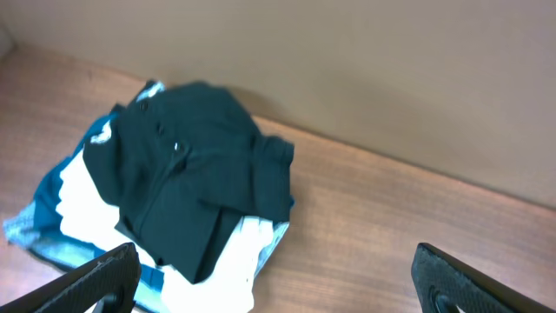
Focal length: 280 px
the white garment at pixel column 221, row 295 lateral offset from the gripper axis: 5.6cm to the left
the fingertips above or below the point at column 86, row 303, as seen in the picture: Above
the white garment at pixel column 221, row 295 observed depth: 27.7cm
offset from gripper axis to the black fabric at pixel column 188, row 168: 8.8cm to the left and 5.8cm down
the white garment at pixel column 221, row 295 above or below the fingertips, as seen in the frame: Below
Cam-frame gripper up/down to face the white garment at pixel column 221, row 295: Down
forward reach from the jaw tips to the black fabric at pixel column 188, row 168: 17.0cm
